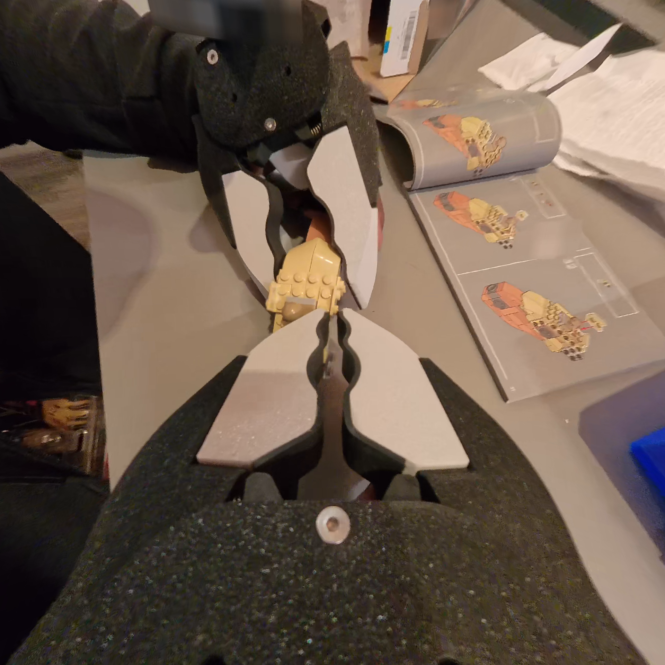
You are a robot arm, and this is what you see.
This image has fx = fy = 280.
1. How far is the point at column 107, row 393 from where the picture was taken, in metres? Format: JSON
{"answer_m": 0.176}
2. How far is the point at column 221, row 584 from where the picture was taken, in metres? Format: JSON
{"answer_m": 0.043}
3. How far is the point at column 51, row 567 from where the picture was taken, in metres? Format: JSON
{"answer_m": 0.144}
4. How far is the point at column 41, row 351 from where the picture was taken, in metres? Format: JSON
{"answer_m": 0.187}
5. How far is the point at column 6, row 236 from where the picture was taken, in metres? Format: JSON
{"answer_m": 0.175}
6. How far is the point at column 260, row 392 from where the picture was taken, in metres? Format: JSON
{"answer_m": 0.081}
